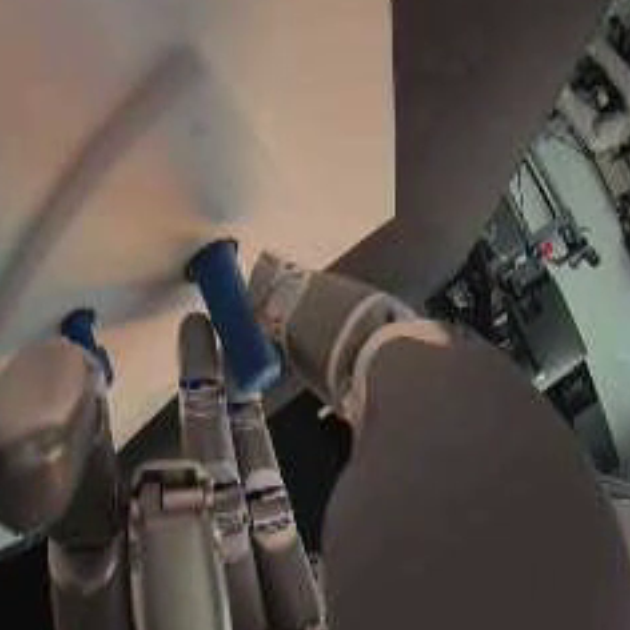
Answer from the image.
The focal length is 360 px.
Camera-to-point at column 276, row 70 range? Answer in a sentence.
The depth of the point at column 276, row 70 is 0.092 m.
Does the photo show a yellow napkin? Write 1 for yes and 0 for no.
0
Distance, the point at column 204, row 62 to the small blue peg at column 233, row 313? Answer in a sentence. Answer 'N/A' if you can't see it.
The straight-line distance between the point at column 204, row 62 and the small blue peg at column 233, row 313 is 0.064 m.
